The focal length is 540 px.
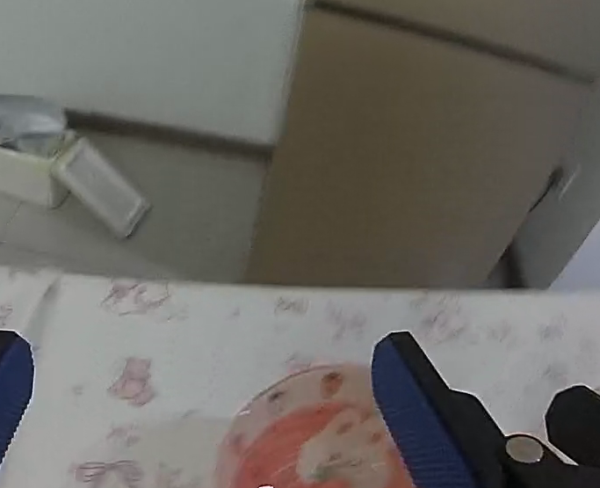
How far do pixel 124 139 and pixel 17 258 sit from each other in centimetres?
52.1

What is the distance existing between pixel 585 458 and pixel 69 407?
0.776ft

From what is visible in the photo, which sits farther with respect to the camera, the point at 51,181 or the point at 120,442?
the point at 51,181

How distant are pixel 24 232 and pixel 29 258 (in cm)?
8.6

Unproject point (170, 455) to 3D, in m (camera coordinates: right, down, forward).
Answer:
(-0.061, 0.108, 0.253)

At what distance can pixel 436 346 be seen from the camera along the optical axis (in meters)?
0.340

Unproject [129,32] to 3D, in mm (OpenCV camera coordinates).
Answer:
(-432, -548, 1272)

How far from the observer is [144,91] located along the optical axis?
1.406 meters

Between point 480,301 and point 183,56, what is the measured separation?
117.1 centimetres

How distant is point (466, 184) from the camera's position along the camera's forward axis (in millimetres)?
945

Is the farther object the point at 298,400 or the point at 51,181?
the point at 51,181

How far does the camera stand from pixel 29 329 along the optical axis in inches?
10.84

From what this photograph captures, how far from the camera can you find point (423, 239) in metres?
1.051

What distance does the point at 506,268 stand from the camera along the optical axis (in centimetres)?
149.5

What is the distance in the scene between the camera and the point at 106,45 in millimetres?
1298

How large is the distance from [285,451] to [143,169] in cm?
129.8

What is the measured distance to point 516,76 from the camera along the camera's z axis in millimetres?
783

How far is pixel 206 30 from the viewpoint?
1270 millimetres

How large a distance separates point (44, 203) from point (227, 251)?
476mm

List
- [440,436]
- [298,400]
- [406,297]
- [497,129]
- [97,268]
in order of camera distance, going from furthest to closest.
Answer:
[97,268]
[497,129]
[406,297]
[298,400]
[440,436]

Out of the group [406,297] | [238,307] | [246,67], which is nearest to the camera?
[238,307]

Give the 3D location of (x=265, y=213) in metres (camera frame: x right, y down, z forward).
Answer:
(-0.065, -0.058, 1.022)

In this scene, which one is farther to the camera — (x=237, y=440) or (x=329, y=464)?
(x=329, y=464)
